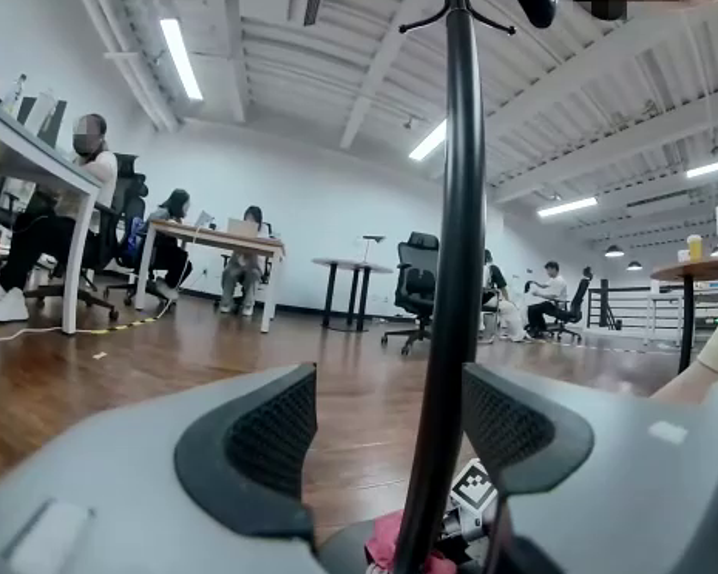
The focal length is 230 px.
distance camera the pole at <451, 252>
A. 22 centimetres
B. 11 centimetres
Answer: A
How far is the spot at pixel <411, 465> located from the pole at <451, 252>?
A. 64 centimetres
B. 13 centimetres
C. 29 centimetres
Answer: A
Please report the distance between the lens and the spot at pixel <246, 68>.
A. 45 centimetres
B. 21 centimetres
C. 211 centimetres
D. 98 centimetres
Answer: C
